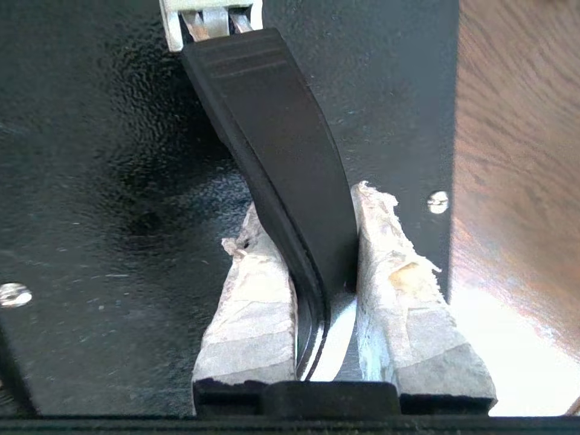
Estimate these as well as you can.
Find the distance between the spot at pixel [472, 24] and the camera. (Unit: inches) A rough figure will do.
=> approximately 16 inches
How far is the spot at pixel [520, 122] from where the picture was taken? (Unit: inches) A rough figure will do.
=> approximately 17 inches
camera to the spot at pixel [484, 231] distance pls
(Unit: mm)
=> approximately 486 millimeters
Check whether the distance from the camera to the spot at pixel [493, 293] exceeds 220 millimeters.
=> yep
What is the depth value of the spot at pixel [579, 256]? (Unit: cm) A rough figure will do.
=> approximately 52 centimeters
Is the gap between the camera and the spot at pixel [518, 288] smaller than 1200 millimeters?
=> yep
